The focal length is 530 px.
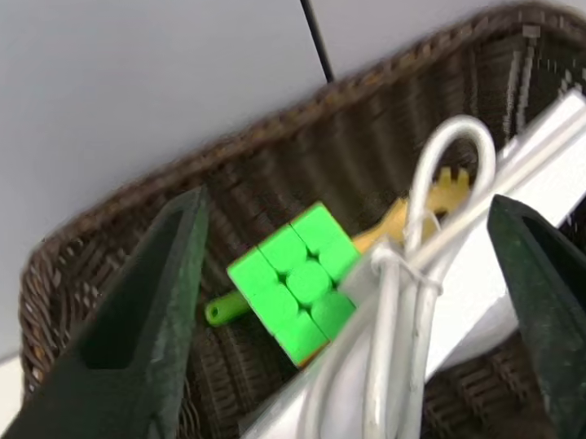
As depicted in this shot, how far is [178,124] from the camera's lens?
0.26 meters

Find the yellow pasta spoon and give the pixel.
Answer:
(434,204)

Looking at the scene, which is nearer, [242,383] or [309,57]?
[309,57]

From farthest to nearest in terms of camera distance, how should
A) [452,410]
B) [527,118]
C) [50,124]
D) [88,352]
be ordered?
[527,118] → [452,410] → [50,124] → [88,352]

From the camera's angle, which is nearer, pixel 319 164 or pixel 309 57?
pixel 309 57

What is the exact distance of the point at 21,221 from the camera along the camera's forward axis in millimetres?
275

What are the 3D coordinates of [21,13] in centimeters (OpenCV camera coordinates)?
(-10.1, -7.7, 19.7)

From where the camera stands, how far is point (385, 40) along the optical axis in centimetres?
25.5

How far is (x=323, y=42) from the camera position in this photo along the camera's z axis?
24.5 centimetres

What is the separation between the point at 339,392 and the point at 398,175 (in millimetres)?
155

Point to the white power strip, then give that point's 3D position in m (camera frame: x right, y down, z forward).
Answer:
[477,283], at (0.070, 0.024, 0.198)

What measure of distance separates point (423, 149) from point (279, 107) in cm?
8.8

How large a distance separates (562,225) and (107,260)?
24.7cm

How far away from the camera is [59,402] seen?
0.07 meters

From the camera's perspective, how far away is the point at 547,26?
0.24 m

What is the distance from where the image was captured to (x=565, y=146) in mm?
206

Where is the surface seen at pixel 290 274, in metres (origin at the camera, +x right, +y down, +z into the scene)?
(-0.001, 0.026, 0.244)

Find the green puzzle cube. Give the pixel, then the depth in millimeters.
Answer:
(297, 278), 243 millimeters

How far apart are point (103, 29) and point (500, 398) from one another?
244 mm

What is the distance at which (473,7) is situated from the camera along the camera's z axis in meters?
0.26
